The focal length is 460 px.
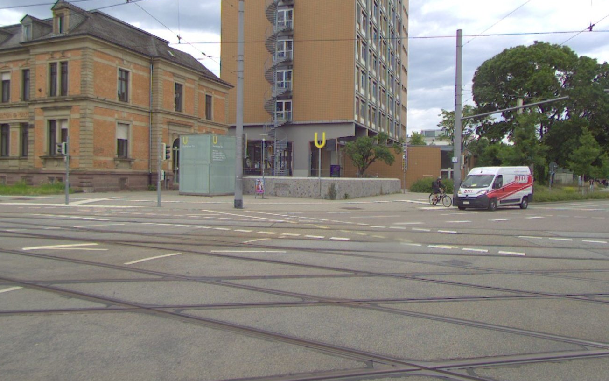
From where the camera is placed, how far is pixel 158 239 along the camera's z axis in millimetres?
9934

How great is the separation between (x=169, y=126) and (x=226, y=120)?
19705 mm

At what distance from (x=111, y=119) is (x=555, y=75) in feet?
177

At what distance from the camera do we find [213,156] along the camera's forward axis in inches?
1247

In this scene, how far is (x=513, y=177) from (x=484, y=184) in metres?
2.53

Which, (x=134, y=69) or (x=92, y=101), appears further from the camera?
(x=134, y=69)

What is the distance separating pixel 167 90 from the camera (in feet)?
129

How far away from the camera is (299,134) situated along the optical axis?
184 feet

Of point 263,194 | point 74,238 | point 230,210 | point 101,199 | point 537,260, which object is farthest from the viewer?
point 263,194

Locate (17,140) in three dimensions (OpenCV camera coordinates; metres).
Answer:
(-22.99, -3.82, 35.33)

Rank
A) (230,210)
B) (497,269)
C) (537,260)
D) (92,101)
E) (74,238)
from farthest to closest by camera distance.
(92,101) > (230,210) > (74,238) > (537,260) > (497,269)

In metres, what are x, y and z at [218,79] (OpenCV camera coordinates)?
(-9.21, -11.35, 48.17)

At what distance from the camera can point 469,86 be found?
6994 cm

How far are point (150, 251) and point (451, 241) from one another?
21.6 feet

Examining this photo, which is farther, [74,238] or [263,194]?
[263,194]

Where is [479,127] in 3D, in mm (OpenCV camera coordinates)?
(28303, -9866, 76538)

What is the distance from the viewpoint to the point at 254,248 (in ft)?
29.4

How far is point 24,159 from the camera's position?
35.1 m

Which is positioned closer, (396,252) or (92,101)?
(396,252)

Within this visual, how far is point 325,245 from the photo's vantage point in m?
9.63

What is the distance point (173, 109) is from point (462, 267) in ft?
119

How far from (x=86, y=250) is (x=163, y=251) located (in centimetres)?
145

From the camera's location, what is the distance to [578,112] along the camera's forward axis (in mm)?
63178
